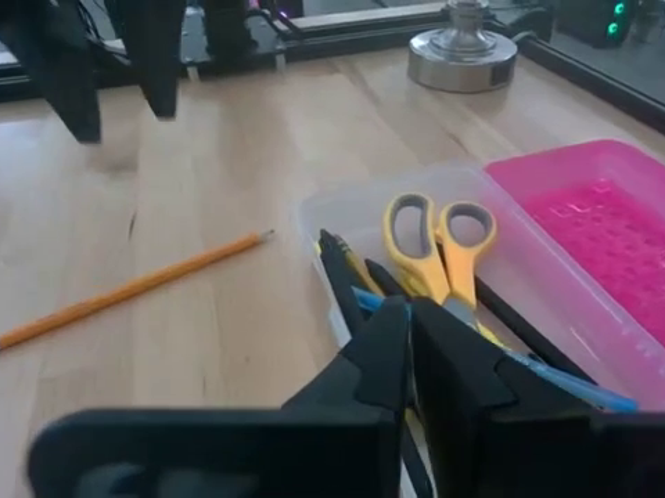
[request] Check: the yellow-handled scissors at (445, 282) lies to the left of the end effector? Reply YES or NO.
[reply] NO
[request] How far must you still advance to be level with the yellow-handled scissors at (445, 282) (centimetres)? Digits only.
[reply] 14.0
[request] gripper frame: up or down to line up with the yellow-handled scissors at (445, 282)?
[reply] down
